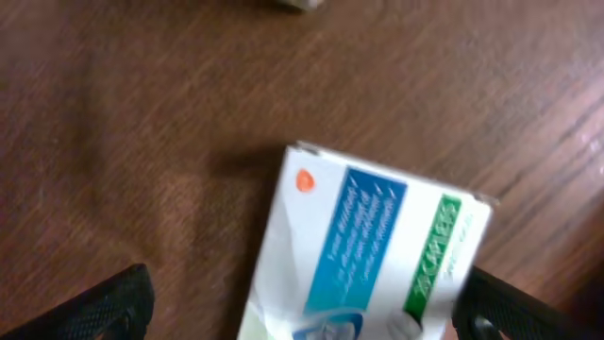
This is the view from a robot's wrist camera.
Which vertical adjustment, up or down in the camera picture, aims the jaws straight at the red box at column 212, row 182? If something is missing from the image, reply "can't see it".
can't see it
Looking through the wrist camera, do I go up or down to face the box at column 378, row 235 head-on? If something is missing from the image, reply "can't see it".
up
